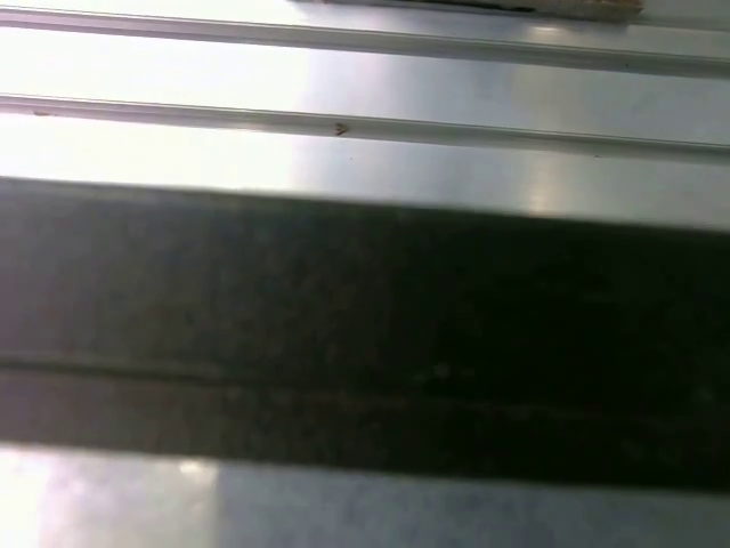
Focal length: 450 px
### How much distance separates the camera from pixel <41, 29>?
About 20.1 cm.

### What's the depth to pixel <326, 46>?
About 20.2 cm.

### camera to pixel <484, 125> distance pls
About 20.0 cm.

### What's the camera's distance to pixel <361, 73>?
About 20.1 cm.

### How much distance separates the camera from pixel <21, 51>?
About 20.0 cm.

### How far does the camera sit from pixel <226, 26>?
About 20.1 cm.

